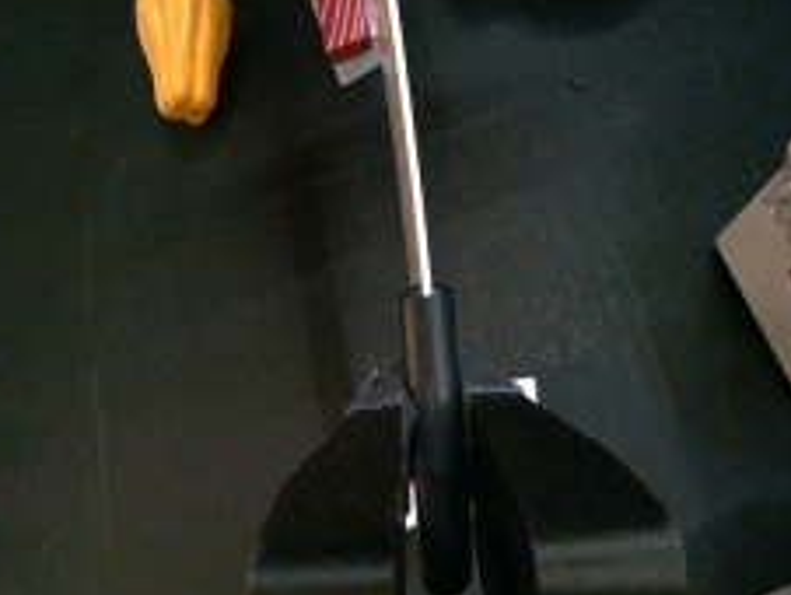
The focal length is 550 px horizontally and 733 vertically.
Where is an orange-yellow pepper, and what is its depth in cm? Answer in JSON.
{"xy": [183, 15], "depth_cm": 31.0}
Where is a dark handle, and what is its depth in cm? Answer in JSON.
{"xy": [446, 565], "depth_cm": 11.0}
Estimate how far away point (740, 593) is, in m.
0.25
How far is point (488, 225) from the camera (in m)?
0.30
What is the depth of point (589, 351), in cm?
28.2
